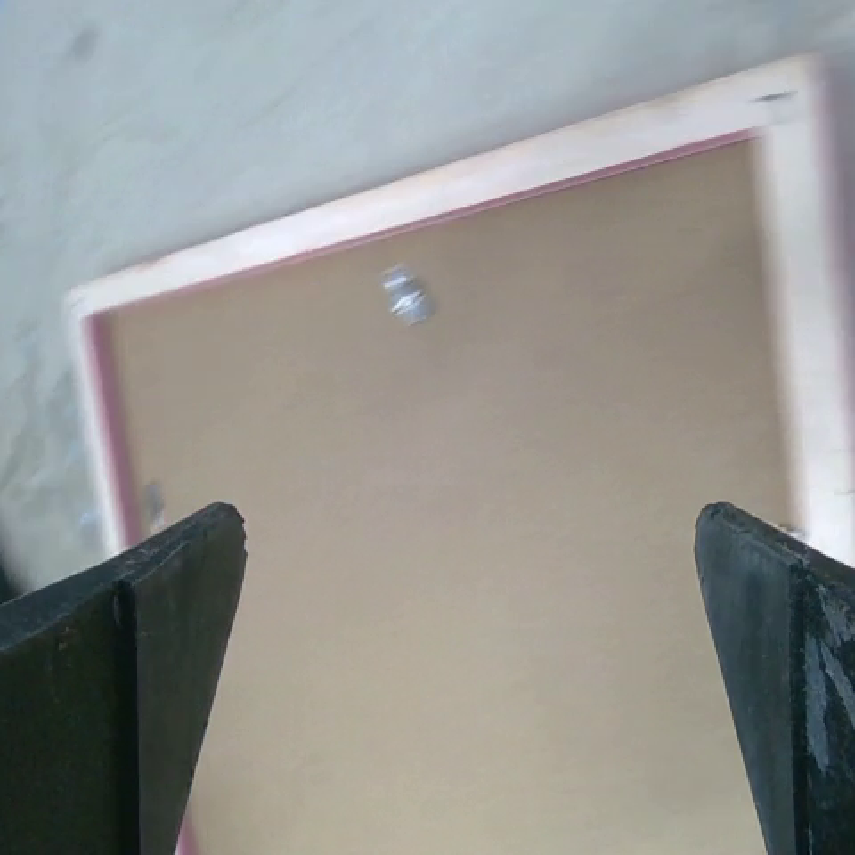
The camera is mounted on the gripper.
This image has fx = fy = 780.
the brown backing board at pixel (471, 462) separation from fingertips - 0.132 metres.
